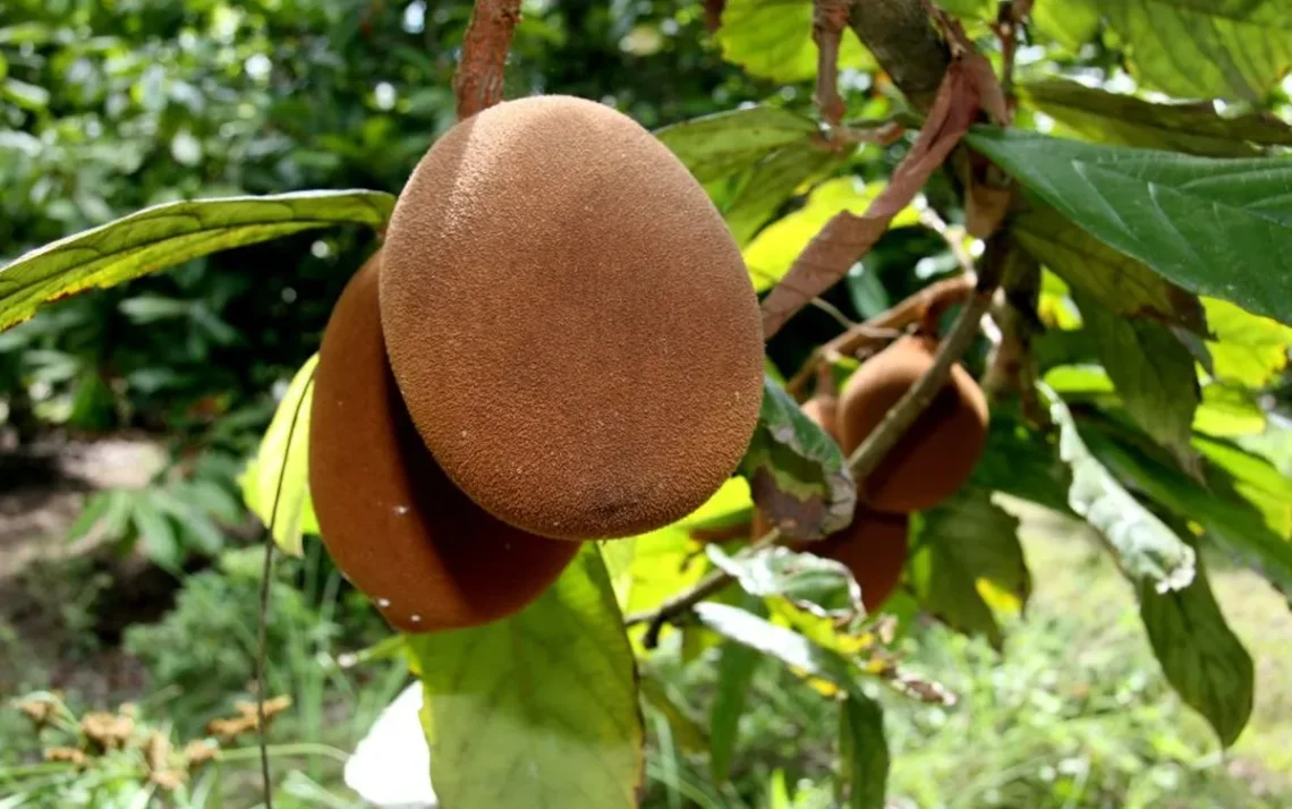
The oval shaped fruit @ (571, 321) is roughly 7.7 centimeters across.
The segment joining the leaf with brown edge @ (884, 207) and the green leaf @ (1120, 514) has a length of 11.8 centimeters.
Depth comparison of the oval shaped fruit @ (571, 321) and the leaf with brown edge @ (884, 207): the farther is the leaf with brown edge.
